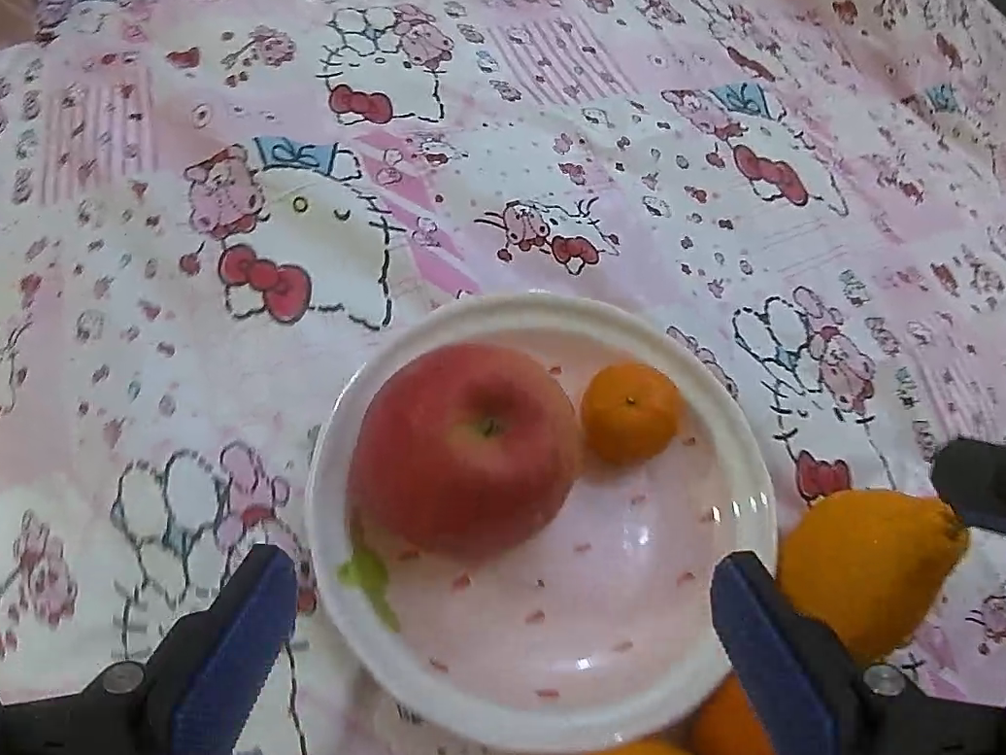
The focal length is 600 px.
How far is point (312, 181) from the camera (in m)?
0.302
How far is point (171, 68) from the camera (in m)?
0.321
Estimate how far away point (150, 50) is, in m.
0.324
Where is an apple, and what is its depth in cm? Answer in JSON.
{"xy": [468, 453], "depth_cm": 19.6}
